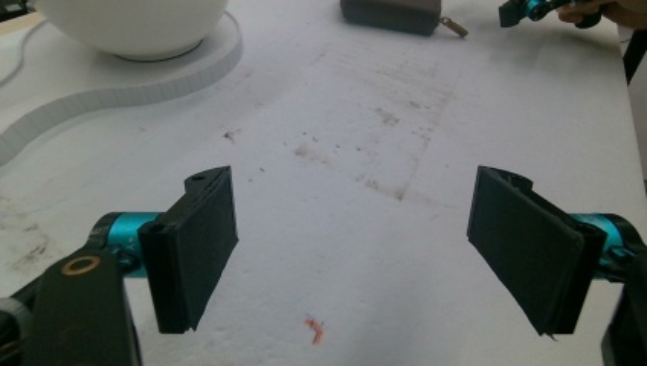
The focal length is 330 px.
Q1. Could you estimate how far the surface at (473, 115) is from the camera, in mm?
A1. approximately 261 millimetres

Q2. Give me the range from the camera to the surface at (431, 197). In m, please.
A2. approximately 0.201 metres

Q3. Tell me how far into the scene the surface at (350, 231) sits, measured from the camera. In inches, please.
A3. approximately 7.1 inches

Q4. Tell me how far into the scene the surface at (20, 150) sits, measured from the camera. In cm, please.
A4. approximately 20.0 centimetres

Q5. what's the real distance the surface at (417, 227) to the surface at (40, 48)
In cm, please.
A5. approximately 31.1 centimetres

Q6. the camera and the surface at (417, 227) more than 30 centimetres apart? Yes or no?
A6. no

